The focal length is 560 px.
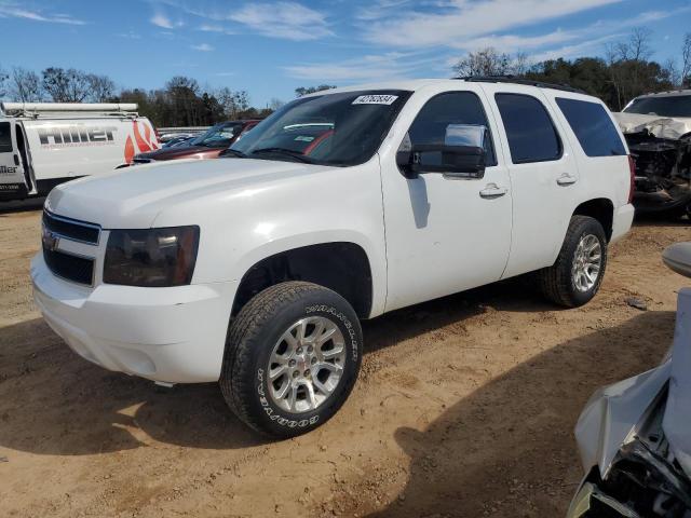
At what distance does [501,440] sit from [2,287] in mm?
5679

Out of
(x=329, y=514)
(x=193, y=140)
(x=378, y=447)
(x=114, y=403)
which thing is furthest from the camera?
(x=193, y=140)

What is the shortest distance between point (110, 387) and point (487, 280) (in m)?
2.72

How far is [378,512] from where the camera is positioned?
2523mm

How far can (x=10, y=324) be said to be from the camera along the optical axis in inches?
197

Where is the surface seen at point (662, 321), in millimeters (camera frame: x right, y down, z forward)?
(2679, 525, 4750)

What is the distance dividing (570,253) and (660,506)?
3.46 m

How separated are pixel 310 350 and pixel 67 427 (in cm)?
152

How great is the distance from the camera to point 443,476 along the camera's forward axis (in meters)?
2.76

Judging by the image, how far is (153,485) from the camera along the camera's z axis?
109 inches

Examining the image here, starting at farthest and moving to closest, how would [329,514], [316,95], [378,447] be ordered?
[316,95]
[378,447]
[329,514]

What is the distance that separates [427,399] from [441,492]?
86 centimetres

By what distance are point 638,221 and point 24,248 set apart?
1013 cm

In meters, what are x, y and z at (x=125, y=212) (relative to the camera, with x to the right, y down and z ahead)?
(-1.04, -0.22, 2.66)

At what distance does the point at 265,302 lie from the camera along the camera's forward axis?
2.86m

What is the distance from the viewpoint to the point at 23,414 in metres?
3.43

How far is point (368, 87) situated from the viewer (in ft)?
13.1

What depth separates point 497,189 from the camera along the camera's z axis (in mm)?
3904

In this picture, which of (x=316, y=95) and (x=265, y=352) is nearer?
(x=265, y=352)

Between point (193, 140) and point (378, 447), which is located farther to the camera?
point (193, 140)

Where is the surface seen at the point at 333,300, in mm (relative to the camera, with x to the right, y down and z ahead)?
(-68, 226, 3059)

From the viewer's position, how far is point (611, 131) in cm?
518

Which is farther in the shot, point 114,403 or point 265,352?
point 114,403
